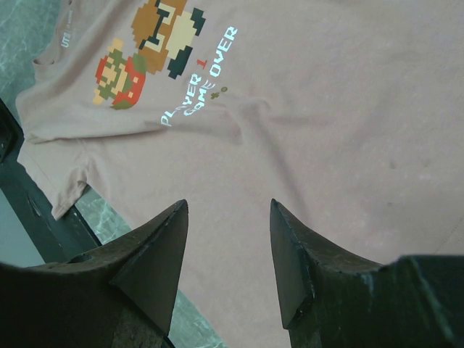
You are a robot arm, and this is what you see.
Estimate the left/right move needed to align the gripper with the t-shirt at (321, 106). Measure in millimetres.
right: 81

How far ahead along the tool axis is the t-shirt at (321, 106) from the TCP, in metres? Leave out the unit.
0.132

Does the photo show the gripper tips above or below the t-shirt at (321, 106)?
Below.

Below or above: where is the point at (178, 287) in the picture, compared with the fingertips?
Below.

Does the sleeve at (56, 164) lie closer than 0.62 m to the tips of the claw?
Yes.

